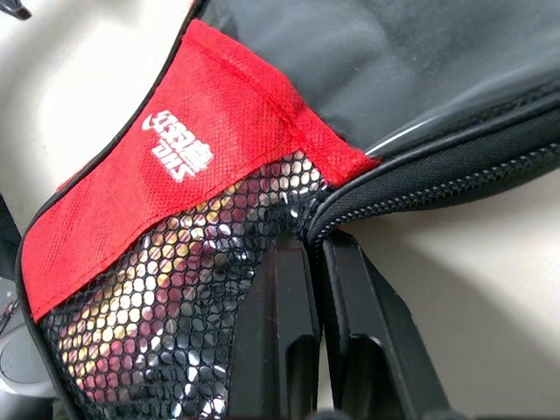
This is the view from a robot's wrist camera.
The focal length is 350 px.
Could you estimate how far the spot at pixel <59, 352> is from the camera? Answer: ~11.7 centimeters.
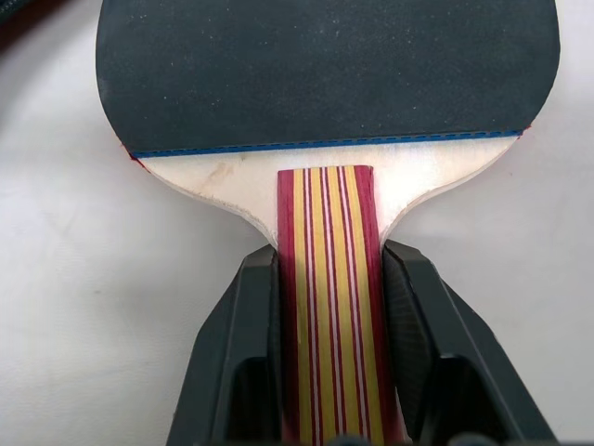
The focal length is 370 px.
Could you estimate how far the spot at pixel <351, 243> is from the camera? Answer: ~8.5 centimeters.
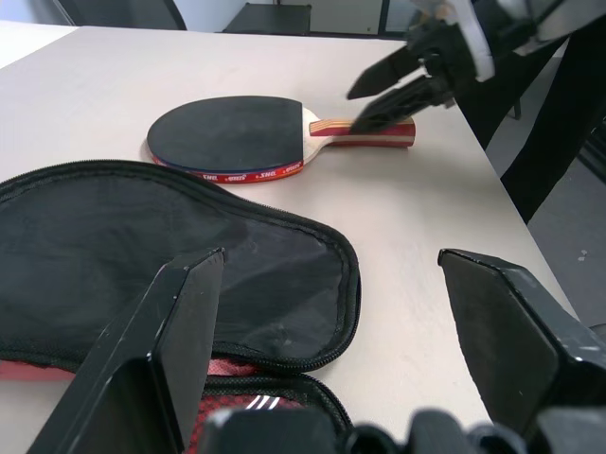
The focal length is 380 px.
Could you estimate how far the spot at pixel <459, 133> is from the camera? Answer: ~40.2 centimeters.
